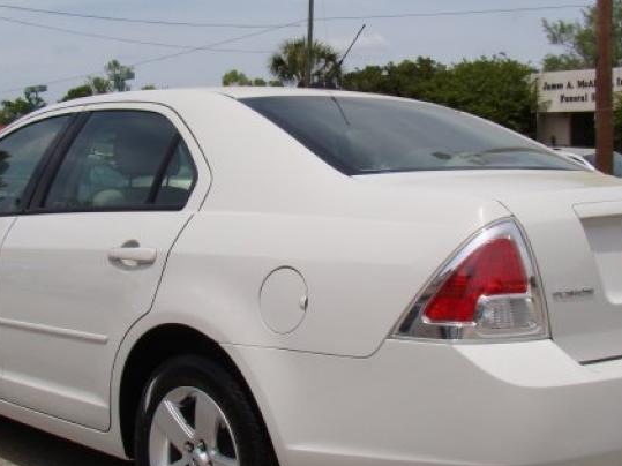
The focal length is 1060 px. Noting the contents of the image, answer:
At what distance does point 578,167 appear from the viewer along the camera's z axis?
4.07 m

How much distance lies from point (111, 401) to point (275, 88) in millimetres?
1393

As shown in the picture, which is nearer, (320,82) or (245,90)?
(245,90)

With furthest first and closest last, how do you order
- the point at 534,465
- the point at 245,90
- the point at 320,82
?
the point at 320,82
the point at 245,90
the point at 534,465

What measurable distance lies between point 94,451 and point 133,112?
1.77 meters

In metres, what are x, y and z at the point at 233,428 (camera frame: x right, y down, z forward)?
(-0.24, 0.61, 3.32)

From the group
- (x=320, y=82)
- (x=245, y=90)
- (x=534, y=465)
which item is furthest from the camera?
(x=320, y=82)

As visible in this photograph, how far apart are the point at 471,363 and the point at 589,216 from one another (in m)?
0.65

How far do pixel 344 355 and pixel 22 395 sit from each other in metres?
1.82

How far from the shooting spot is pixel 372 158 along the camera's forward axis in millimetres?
3563

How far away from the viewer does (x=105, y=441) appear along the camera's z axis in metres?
3.92

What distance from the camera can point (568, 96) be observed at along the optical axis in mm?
48105

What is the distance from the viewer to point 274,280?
324 centimetres

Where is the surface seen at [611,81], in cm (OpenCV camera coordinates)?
(413, -209, 1470)

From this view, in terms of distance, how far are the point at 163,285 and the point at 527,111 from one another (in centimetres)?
4661

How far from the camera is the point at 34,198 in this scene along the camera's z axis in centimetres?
447

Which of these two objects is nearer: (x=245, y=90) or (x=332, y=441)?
(x=332, y=441)

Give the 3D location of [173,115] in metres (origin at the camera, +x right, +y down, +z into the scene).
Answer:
(-0.52, -0.44, 4.00)

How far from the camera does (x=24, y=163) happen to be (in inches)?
185

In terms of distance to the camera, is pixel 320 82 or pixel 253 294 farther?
pixel 320 82

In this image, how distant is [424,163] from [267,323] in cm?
82

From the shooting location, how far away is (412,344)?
116 inches

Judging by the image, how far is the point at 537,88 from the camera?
48925mm
